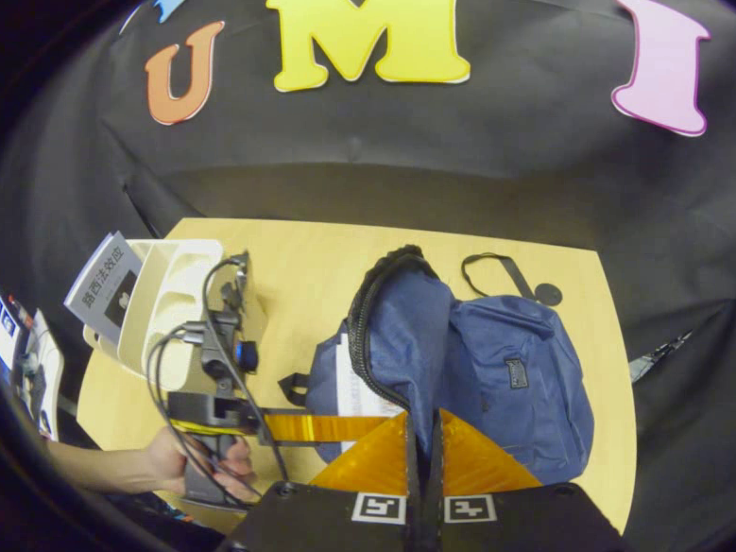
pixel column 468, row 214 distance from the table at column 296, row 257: 35.6 cm
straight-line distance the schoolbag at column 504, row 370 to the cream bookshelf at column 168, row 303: 48.1 cm
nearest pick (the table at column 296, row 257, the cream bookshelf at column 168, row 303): the cream bookshelf
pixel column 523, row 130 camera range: 36.2 cm
